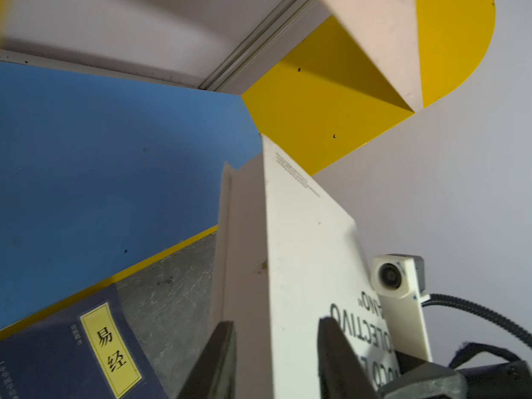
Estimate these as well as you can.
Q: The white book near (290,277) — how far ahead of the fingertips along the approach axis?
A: It's 55 mm.
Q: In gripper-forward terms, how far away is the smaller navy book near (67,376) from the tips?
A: Roughly 117 mm ahead of the tips.
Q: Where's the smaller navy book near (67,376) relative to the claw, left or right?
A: Left, I think.
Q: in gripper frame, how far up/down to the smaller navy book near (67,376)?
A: Shift 215 mm down.
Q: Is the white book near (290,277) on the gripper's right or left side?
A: Confirmed: right.
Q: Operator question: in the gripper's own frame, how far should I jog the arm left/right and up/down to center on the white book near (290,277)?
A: It's 12 mm right and 29 mm down in the gripper's frame.
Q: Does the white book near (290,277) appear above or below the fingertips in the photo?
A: The white book near (290,277) appears above the fingertips in the photo.
